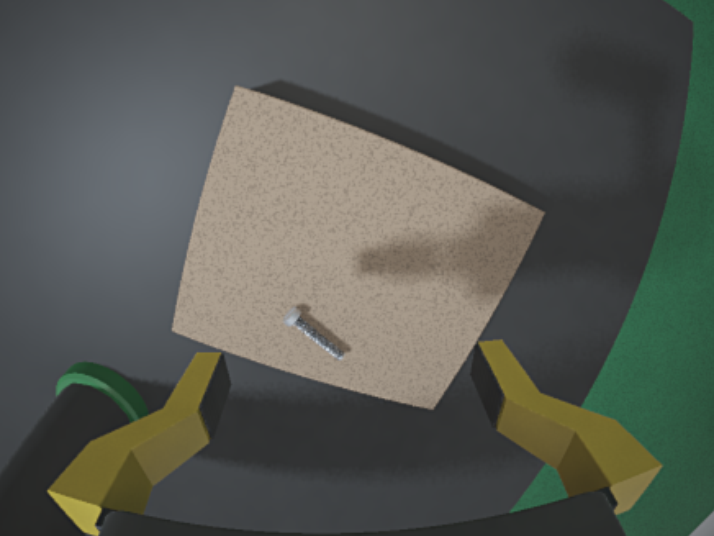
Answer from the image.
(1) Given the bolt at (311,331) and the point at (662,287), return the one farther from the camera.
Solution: point at (662,287)
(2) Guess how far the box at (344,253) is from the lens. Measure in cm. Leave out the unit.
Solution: 20.2
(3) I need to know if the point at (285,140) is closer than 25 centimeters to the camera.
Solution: Yep.
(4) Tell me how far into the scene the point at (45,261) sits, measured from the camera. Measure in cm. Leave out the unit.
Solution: 22.4
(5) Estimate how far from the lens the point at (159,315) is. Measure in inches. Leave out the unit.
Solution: 9.7
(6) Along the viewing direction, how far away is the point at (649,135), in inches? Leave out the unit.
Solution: 8.4
